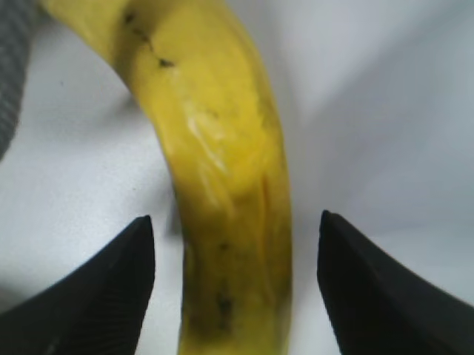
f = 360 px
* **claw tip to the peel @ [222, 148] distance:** 4 cm
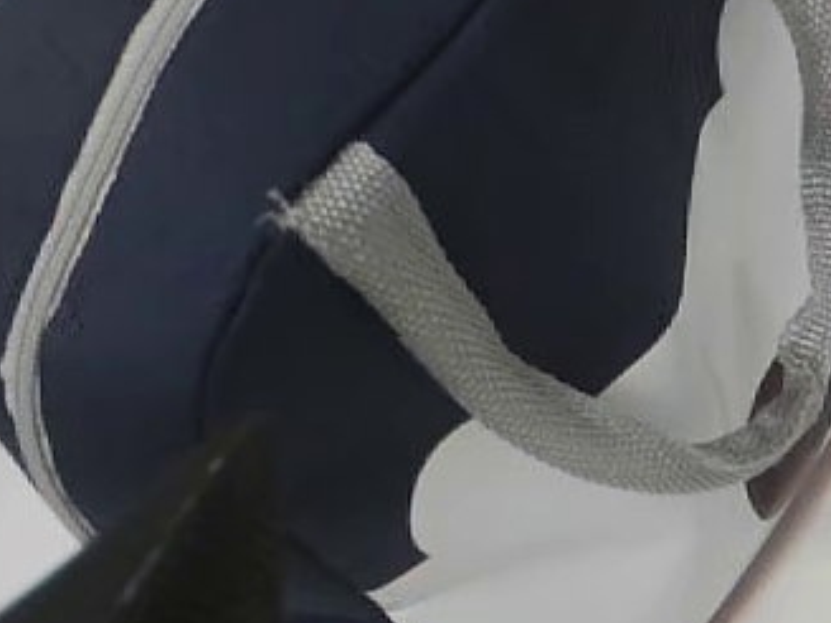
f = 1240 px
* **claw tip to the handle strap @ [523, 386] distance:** 12 cm
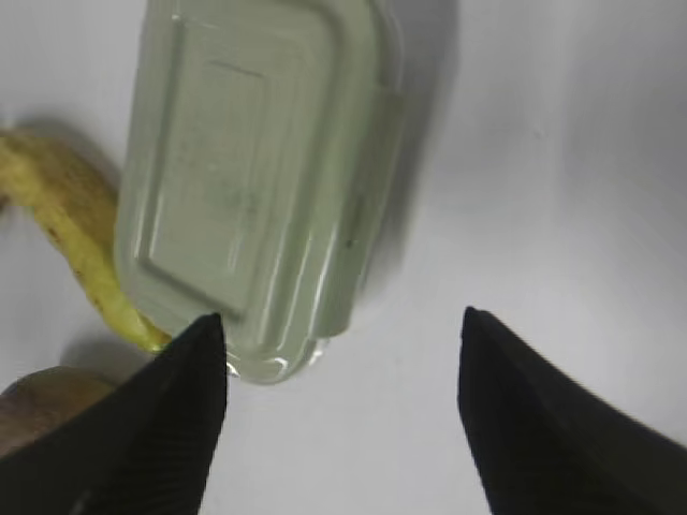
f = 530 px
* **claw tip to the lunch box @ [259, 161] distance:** 7 cm
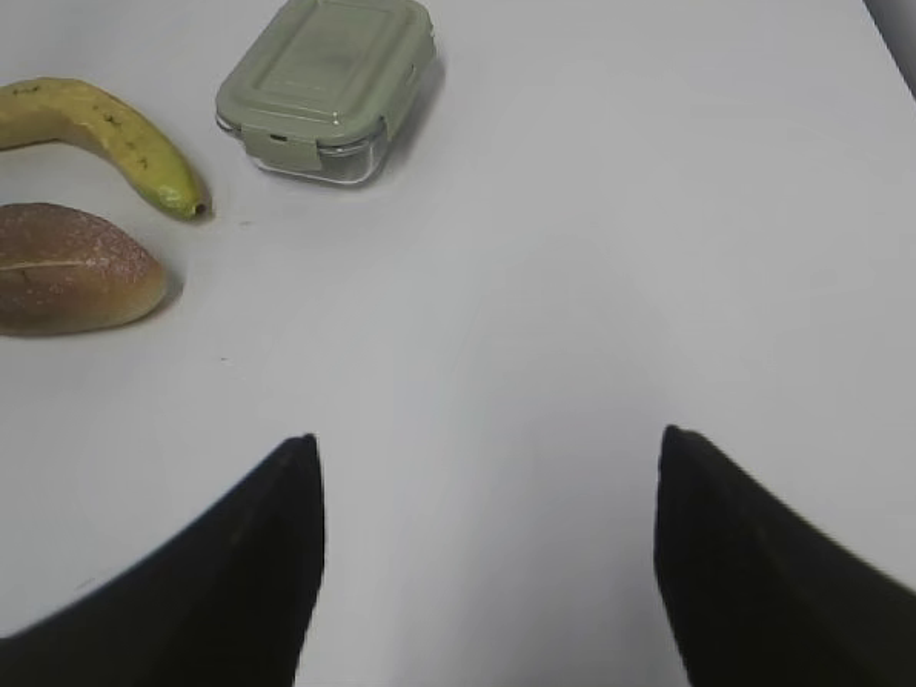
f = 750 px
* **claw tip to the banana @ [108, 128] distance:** 44 cm
